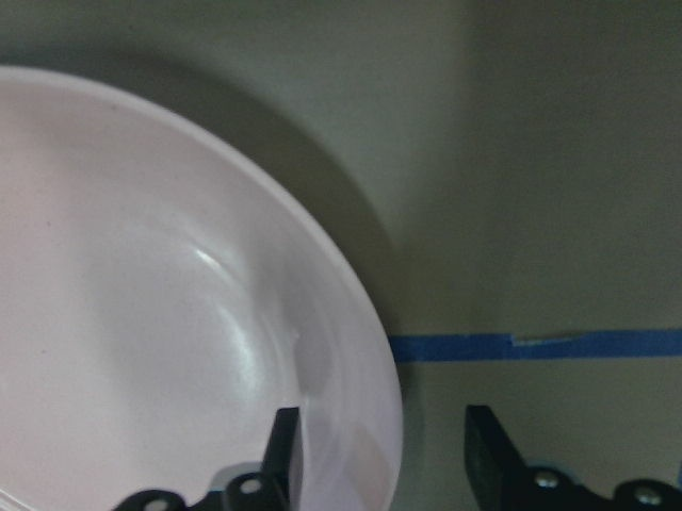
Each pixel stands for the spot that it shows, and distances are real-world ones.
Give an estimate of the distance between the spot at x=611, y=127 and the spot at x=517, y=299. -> 5.4 centimeters
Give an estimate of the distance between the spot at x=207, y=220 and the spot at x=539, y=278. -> 9.8 centimeters
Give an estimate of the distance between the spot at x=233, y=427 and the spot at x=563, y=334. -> 11.3 centimeters
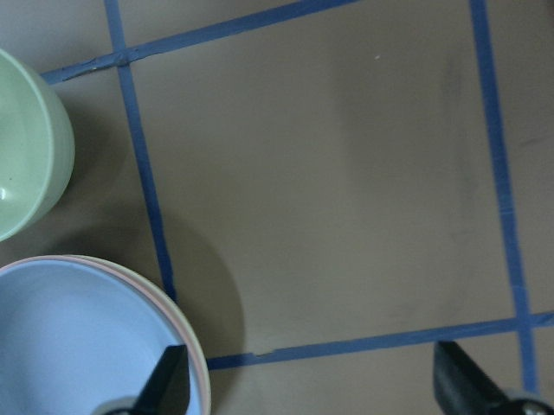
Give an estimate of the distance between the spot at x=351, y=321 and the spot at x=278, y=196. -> 10.4 centimeters
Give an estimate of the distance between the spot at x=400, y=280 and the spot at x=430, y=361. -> 6.3 centimeters
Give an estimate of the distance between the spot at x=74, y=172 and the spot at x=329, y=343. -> 23.0 centimeters
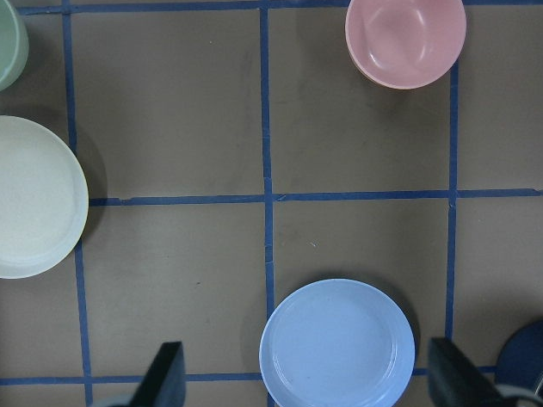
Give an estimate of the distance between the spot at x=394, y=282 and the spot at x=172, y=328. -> 30.0 centimeters
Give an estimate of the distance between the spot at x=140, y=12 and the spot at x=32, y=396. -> 52.3 centimeters
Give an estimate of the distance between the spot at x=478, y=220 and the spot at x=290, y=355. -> 30.6 centimeters
